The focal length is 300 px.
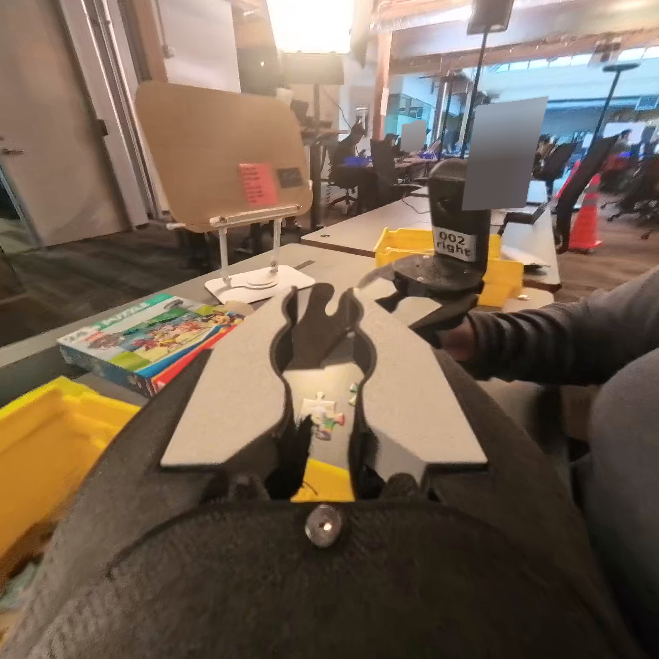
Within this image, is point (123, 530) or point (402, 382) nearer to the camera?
point (123, 530)

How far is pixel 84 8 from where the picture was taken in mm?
2874

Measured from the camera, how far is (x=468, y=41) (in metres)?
4.66

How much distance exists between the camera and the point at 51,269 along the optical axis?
260.0 centimetres

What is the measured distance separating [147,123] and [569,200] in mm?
2312

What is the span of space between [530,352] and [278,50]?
3.307ft

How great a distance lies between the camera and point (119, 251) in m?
3.03

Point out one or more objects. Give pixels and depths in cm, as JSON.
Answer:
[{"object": "table", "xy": [318, 261], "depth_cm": 85.5}]

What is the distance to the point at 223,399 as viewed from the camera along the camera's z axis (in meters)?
0.08

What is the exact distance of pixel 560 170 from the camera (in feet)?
11.73

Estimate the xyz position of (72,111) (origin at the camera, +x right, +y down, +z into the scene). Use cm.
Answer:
(-266.1, -227.0, 302.4)

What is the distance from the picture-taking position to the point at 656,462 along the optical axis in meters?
0.21

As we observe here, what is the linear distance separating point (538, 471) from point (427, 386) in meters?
0.03

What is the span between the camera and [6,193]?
2.85 meters

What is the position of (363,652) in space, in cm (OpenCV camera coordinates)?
(0.4, 4.1, 3.9)

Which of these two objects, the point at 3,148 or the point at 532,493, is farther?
the point at 3,148

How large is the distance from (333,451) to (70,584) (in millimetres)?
297

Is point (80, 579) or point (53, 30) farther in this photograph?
point (53, 30)
